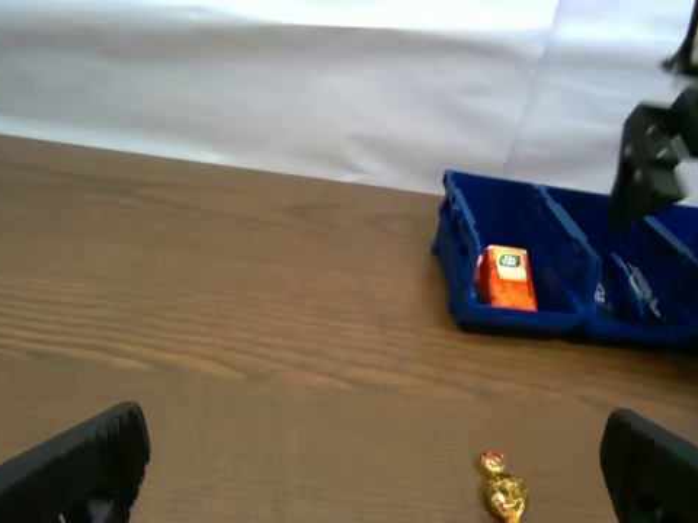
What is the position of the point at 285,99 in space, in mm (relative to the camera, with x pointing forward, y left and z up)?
(561, 74, 192)

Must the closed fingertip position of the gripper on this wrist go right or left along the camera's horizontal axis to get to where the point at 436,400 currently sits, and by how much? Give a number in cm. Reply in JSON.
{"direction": "right", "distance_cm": 5.8}

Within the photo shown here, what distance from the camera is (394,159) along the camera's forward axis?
0.59m

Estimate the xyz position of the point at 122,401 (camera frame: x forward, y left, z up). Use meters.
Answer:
(0.292, 0.138, -0.086)

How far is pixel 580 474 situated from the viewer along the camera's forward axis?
28.7 centimetres

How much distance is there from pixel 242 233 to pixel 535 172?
37.1 centimetres

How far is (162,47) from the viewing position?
54.4 centimetres

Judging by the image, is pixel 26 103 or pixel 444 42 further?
pixel 26 103

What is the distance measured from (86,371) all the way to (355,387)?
0.577 ft

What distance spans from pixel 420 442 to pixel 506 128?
408mm

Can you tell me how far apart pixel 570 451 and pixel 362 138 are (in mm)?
408

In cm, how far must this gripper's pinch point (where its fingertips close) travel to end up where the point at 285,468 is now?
19.4

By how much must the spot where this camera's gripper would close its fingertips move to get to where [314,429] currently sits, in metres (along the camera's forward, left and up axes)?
(0.196, 0.024, -0.068)

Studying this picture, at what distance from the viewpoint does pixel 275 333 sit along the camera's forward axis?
36.1 cm

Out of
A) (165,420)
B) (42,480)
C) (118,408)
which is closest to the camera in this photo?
(42,480)

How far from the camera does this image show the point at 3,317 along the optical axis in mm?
339

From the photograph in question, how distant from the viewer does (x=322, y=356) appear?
1.138 feet

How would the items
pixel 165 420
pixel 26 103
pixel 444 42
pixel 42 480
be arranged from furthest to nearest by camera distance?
1. pixel 26 103
2. pixel 444 42
3. pixel 165 420
4. pixel 42 480

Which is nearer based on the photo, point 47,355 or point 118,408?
point 118,408

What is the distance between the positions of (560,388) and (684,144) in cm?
18.7

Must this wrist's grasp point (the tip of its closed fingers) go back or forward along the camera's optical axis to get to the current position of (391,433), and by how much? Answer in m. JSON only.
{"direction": "forward", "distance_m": 0.200}

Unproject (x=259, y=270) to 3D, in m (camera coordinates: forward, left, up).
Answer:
(0.428, 0.080, -0.009)

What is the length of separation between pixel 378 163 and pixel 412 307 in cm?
24.2

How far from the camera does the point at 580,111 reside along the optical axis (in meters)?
0.55

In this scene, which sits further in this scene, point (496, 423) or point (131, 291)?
point (131, 291)

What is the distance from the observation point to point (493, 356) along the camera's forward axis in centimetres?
37.0

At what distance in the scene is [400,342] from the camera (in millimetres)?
370
